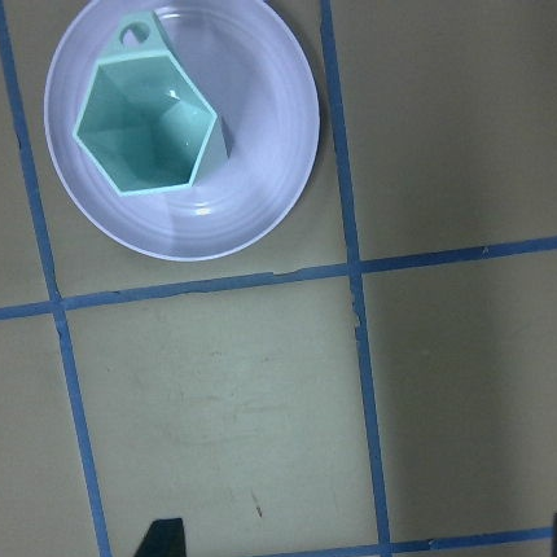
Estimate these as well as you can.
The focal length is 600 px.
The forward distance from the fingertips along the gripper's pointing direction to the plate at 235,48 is 30.7 centimeters.
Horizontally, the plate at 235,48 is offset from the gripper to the left.
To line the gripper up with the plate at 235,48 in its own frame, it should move 7.6 centimeters left and 21.9 centimeters up.
